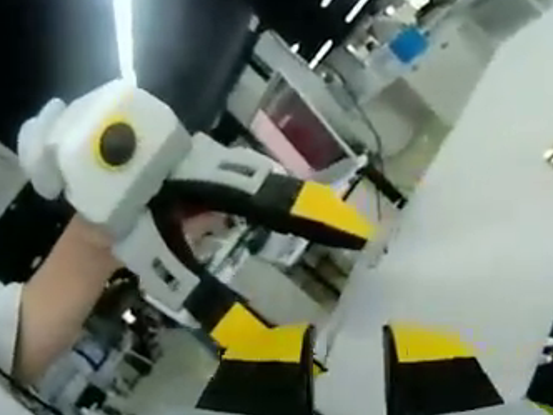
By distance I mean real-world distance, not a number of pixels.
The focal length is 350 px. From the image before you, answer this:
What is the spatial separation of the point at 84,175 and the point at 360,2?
5502mm

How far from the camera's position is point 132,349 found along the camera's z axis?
5.012m

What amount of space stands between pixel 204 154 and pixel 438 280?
35.1 centimetres

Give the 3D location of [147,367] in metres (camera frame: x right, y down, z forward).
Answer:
(-2.153, 2.548, 5.003)

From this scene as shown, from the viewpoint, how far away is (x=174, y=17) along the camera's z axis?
25.33 inches

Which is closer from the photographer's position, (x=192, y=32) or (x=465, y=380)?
(x=465, y=380)

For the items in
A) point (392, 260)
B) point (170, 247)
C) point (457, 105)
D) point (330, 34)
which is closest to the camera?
point (170, 247)

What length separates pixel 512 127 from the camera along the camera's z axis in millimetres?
514

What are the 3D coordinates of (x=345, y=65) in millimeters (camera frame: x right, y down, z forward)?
(1005, -2153, 5000)

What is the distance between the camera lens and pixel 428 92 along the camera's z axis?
263.5cm

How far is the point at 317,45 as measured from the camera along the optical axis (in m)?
5.079

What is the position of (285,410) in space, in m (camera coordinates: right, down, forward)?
(0.000, 0.044, 0.068)

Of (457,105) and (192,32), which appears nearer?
(192,32)

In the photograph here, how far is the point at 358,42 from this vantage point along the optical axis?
15.652 ft

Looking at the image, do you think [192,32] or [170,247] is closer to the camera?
[170,247]

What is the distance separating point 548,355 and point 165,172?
306 mm

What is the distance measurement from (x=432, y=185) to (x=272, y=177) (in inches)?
21.90

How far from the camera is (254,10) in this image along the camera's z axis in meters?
0.495

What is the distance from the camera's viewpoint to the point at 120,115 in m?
0.163

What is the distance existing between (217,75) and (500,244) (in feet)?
1.986

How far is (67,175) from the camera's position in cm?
16.2

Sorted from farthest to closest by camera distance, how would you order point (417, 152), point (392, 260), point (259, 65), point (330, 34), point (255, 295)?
point (330, 34) > point (417, 152) > point (255, 295) > point (259, 65) > point (392, 260)

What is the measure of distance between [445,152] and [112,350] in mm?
5809
